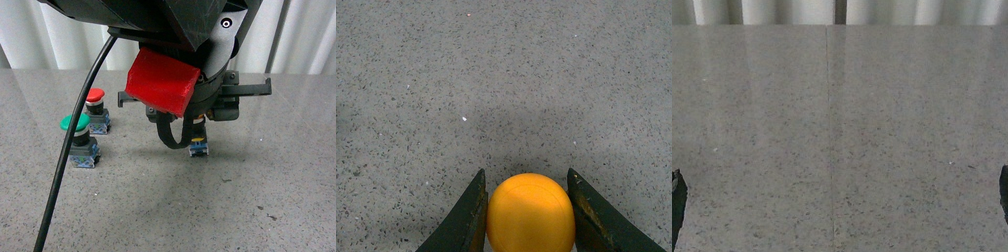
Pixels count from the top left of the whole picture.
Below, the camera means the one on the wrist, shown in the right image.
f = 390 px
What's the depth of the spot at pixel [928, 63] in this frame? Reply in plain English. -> Close to 21.3 inches.
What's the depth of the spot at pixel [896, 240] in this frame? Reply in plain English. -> Close to 11.5 inches.
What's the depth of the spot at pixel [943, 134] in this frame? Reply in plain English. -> Close to 15.9 inches.
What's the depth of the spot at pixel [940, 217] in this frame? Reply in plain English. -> Close to 12.4 inches.
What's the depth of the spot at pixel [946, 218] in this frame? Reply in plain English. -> Close to 12.4 inches.
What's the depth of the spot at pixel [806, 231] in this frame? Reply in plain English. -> Close to 11.6 inches.
